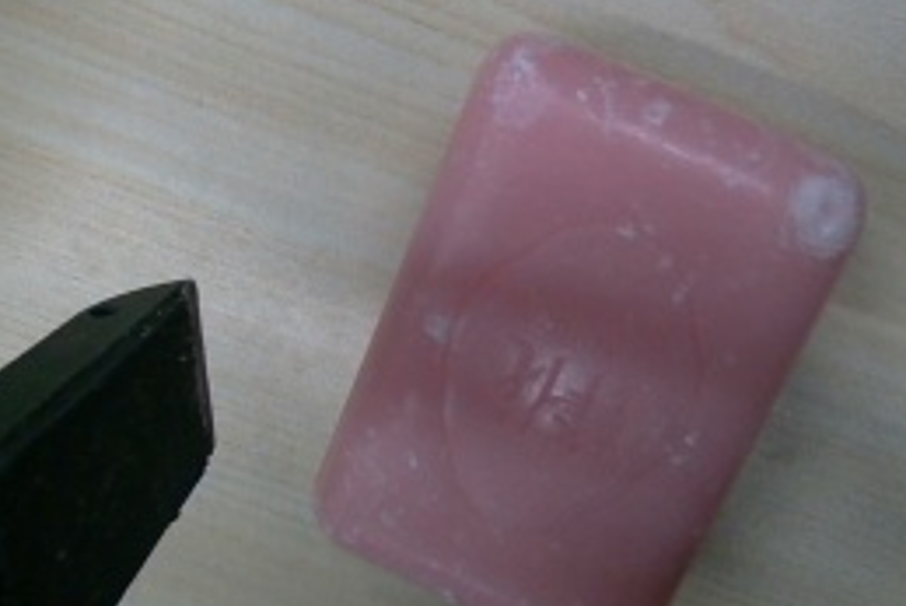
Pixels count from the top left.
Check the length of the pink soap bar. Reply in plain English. Looks like 74 mm.
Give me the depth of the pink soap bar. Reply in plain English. 94 mm from the camera.
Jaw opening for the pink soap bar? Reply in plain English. 51 mm or so.
